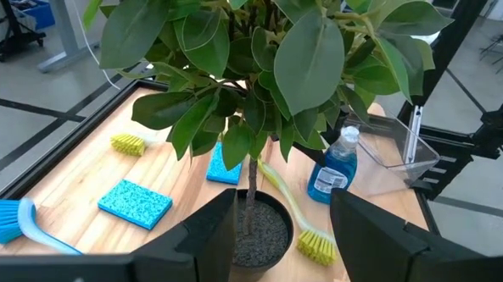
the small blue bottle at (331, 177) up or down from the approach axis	down
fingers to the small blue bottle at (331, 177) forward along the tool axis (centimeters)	35.8
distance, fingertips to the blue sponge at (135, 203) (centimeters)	41.7
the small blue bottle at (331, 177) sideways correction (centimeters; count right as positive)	+11.6
